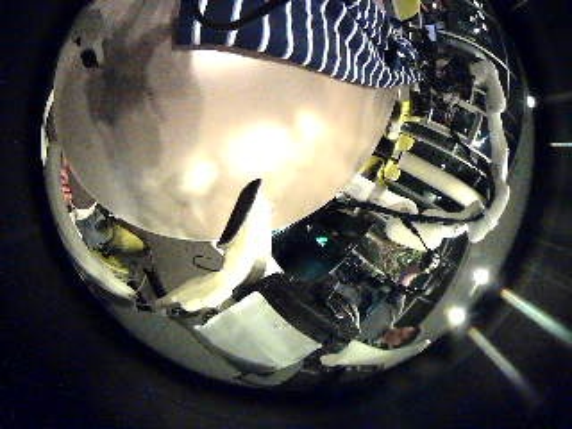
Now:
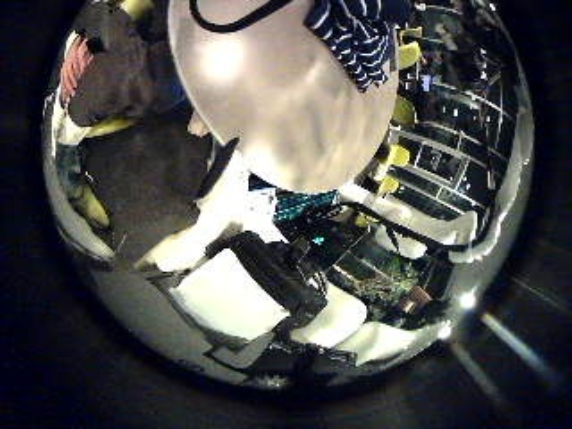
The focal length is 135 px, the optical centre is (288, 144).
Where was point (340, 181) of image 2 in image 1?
[336, 191]
